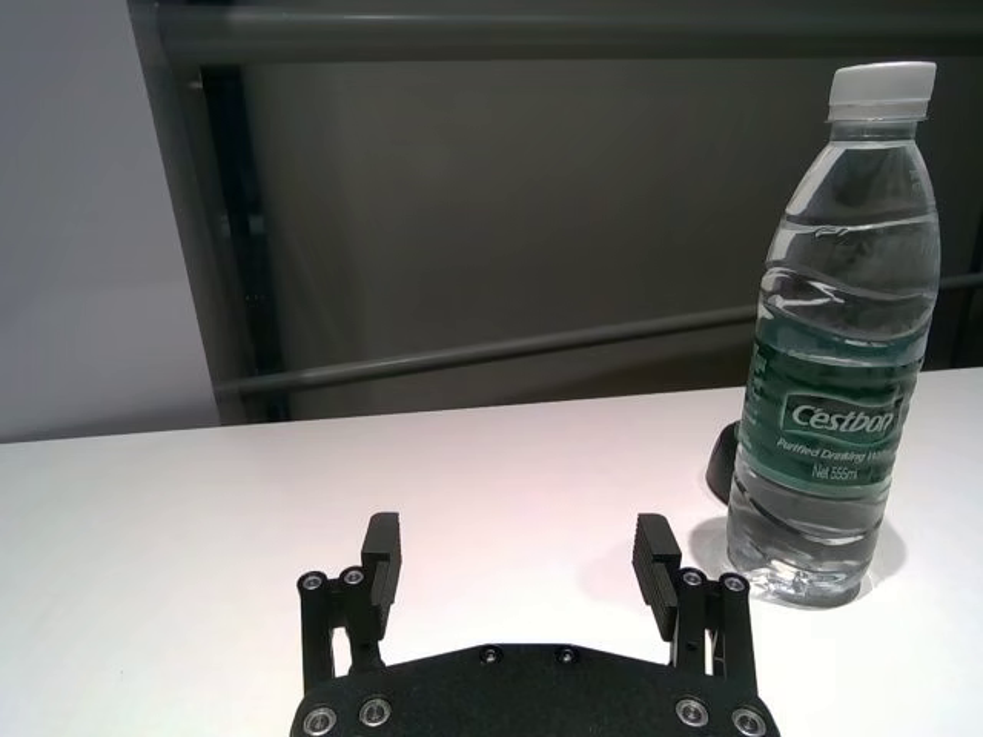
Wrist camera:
Operator: What size is the bottle along its longest edge?
[A] 19.0 inches
[B] 3.9 inches
[C] 41.6 inches
[D] 8.7 inches
Robot: D
